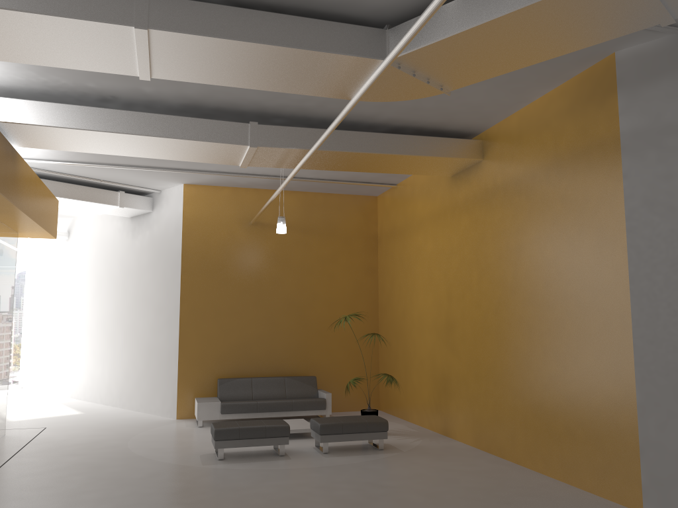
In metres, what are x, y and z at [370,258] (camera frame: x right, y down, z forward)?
(0.67, 0.11, 12.42)

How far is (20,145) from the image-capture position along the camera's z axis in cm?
756

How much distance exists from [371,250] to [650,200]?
23.7 feet

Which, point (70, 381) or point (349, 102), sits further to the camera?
point (70, 381)

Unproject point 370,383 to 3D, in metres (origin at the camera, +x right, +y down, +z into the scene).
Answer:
(0.65, 2.67, 12.11)

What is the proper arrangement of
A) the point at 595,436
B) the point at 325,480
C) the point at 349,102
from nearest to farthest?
the point at 349,102 < the point at 595,436 < the point at 325,480

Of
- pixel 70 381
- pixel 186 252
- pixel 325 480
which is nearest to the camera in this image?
pixel 325 480

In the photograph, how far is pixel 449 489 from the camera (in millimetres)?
6267

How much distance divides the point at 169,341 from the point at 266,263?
2.40m

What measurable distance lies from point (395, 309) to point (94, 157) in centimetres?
605

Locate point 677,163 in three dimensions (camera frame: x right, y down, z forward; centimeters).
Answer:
(317, -85, 549)

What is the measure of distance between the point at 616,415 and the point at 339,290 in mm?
6968

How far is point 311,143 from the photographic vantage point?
7.71 metres

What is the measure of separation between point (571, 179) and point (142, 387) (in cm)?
919

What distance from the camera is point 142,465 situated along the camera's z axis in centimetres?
737

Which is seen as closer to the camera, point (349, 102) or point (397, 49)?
point (397, 49)

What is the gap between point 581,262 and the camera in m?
6.37

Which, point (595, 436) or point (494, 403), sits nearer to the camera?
point (595, 436)

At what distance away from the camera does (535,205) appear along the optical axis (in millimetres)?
7190

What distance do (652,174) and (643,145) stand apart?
0.31 m

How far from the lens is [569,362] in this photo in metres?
6.50

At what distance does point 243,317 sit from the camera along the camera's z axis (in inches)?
454

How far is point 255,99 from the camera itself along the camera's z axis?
7.22 meters
